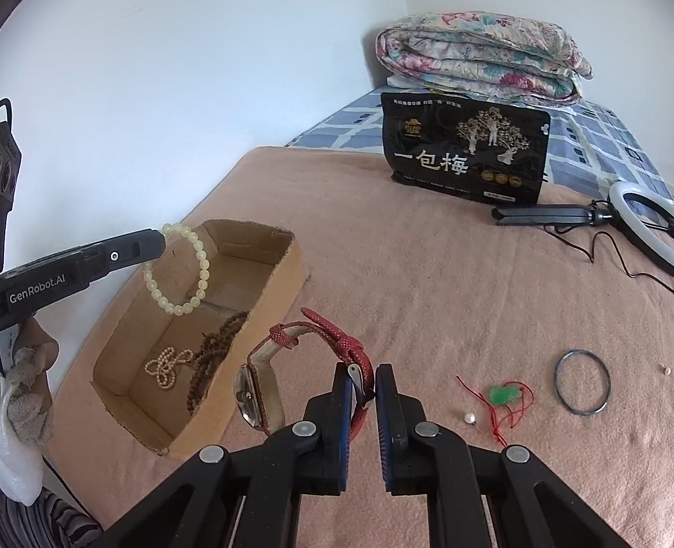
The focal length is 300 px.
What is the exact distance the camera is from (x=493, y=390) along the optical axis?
0.221 metres

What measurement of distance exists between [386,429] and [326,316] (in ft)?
0.786

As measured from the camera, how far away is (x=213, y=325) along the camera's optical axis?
32.4 cm

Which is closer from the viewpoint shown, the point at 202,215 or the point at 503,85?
the point at 202,215

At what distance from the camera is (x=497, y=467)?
0.180 feet

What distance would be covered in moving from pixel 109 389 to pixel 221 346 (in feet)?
0.530

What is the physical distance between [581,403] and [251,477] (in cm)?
28.3

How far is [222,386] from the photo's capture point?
22.7 centimetres

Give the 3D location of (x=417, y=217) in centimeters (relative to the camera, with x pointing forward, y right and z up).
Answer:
(39.0, 10.8, 7.7)

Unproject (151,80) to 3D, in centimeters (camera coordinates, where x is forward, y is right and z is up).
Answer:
(36.8, -33.1, 34.4)

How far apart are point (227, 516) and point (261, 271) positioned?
1.091ft

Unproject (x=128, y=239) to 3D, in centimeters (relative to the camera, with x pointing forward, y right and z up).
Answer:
(15.0, -12.7, 2.3)

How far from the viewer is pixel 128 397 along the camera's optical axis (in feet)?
0.914

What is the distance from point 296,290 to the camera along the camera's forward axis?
0.330m

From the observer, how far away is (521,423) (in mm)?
194

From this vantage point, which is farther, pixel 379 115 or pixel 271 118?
pixel 379 115

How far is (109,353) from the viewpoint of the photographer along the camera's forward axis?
26.7 cm

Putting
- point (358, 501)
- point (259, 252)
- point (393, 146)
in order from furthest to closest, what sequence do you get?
1. point (393, 146)
2. point (259, 252)
3. point (358, 501)

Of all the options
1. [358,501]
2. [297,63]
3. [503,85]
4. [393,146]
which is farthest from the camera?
[503,85]

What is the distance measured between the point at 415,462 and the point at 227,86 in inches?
26.80

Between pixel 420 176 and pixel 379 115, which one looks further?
pixel 379 115

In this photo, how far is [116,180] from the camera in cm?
38.7

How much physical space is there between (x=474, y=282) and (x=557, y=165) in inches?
15.98
